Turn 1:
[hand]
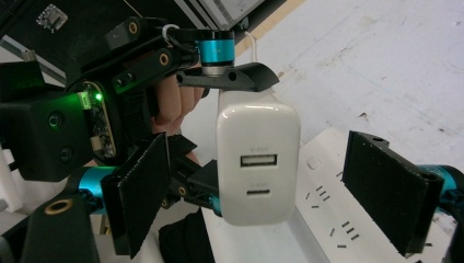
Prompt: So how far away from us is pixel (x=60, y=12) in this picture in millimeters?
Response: The depth is 1497 millimeters.

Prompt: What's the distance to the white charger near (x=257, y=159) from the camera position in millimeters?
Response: Depth: 85 millimeters.

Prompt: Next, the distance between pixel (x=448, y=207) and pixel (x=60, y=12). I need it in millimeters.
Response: Around 1991 millimeters.

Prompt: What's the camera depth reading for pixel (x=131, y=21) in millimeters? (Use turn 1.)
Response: 127 millimeters or so.

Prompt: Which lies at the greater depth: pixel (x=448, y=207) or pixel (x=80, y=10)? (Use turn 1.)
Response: Farther: pixel (x=80, y=10)

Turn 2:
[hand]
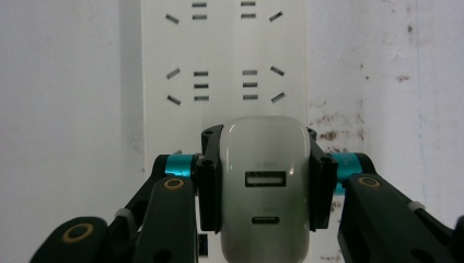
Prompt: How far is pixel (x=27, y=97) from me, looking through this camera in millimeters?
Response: It's about 151 millimeters away.

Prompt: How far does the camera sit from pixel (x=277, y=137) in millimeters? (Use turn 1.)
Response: 82 millimeters, roughly.

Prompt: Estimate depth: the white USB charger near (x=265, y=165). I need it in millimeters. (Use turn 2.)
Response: Approximately 82 millimeters.

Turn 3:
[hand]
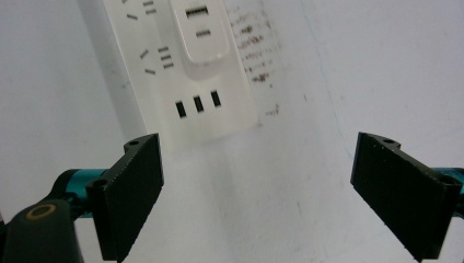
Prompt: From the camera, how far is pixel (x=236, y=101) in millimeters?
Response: 184 millimeters or so.

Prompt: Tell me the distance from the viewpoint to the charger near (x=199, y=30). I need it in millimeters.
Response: Its depth is about 181 millimeters.

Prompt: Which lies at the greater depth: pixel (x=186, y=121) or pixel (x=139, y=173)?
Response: Pixel (x=186, y=121) is more distant.

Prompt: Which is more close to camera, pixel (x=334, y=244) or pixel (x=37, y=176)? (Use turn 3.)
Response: Pixel (x=37, y=176) is closer to the camera.

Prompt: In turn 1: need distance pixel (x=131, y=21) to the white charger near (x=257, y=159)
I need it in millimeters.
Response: The distance is about 102 millimeters.

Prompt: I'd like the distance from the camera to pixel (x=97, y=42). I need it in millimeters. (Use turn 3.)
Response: The camera is 196 millimeters from pixel (x=97, y=42).

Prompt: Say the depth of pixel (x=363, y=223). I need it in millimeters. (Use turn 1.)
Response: The depth is 208 millimeters.

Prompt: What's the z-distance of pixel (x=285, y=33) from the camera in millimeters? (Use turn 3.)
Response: Depth: 220 millimeters.

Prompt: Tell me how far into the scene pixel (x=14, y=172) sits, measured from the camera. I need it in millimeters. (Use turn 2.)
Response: Around 152 millimeters.

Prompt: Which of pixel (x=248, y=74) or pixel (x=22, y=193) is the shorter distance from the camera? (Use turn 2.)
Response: Pixel (x=248, y=74) is in front.

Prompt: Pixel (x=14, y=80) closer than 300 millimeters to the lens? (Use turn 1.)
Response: yes

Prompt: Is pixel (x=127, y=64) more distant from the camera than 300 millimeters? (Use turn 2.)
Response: no

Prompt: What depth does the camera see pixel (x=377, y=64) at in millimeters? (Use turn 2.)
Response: 150 millimeters, roughly.

